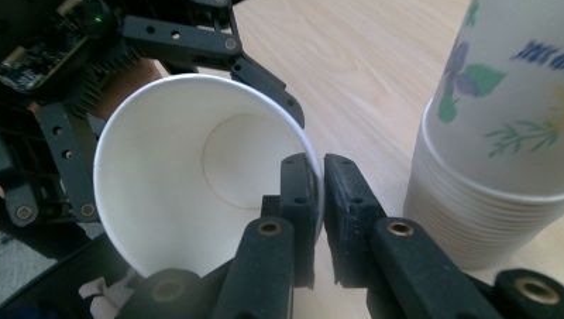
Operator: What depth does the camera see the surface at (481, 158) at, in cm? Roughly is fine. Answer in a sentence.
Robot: I'd say 11 cm.
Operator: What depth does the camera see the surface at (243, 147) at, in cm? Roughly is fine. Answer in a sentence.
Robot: I'd say 14 cm.
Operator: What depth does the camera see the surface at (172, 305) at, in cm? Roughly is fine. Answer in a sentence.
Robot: I'd say 5 cm.
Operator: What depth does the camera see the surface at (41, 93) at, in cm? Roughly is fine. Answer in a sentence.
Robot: I'd say 12 cm.
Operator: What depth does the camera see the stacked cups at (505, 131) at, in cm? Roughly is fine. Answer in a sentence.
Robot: I'd say 10 cm.
